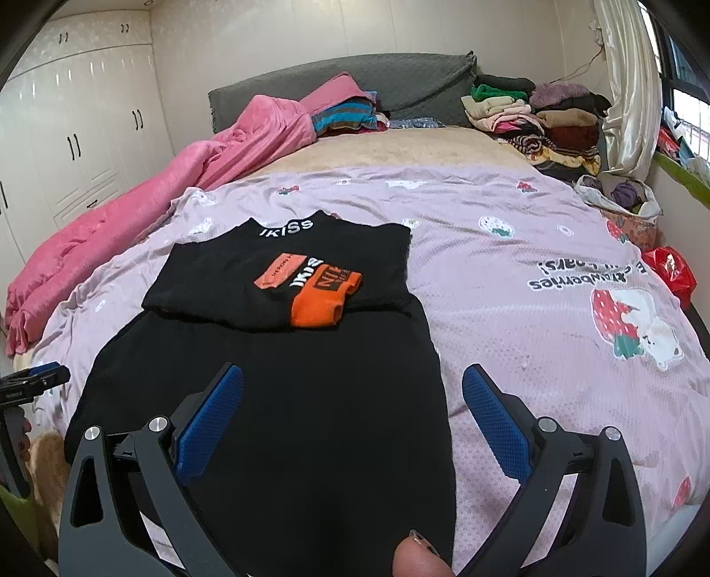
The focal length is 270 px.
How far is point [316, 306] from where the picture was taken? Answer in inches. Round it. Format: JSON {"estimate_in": 11}
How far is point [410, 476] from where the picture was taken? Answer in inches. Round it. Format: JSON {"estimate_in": 6}
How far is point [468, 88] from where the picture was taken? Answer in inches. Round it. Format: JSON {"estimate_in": 57}
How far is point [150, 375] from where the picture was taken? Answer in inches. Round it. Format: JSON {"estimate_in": 9}
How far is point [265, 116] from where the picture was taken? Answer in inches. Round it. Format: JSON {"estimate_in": 46}
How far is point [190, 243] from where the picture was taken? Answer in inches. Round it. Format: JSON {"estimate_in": 17}
